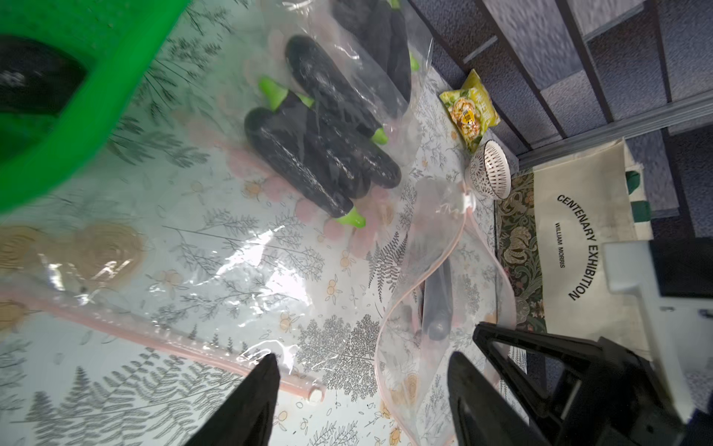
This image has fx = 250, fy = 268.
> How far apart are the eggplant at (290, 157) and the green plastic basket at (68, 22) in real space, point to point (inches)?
7.1
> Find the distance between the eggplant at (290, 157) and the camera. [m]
0.249
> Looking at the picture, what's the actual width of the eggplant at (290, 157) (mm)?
40
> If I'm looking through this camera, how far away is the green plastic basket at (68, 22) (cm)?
18.8
